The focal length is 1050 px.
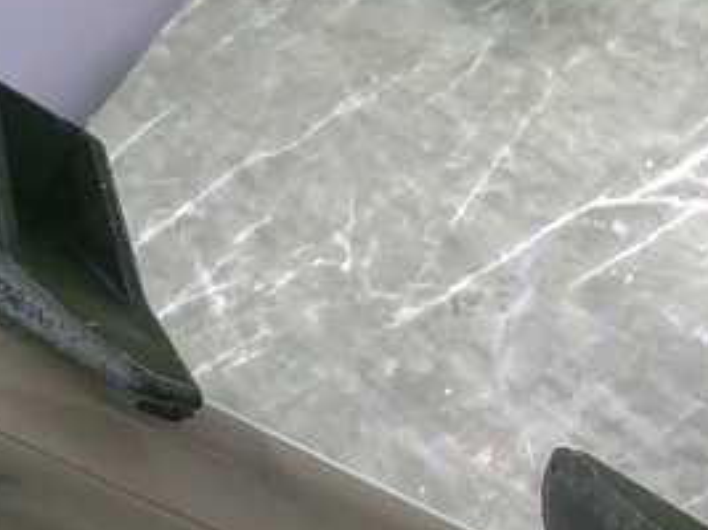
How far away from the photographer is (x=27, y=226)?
176 millimetres

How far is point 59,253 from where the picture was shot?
0.174 meters

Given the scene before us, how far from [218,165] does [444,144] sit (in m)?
0.154

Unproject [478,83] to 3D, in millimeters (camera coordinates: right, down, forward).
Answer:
(59, -86, 512)

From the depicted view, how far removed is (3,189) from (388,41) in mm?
411

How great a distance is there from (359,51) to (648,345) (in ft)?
0.796

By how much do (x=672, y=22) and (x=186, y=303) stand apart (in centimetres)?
28.6

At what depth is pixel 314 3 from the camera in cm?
60.6

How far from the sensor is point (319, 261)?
531mm

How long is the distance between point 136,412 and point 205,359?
40.3 centimetres

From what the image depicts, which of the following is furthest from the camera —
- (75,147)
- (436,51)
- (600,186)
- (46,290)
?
(436,51)

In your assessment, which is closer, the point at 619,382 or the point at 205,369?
the point at 619,382

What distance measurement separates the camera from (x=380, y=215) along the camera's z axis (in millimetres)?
517

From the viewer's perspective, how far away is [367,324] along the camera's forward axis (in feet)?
1.634

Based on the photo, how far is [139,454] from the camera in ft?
0.509

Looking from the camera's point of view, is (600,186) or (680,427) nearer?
(680,427)

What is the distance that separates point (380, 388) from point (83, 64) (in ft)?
1.204

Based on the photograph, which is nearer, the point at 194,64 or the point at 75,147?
the point at 75,147

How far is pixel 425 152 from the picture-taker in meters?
0.516

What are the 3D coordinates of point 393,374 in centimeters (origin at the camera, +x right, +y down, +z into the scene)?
(1.8, 5.1, 47.7)

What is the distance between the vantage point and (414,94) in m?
0.533

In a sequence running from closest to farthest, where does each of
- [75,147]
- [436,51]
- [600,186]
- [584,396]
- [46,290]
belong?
1. [46,290]
2. [75,147]
3. [584,396]
4. [600,186]
5. [436,51]

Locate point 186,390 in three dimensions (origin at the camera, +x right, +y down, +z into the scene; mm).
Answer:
(-24, 18, 149)
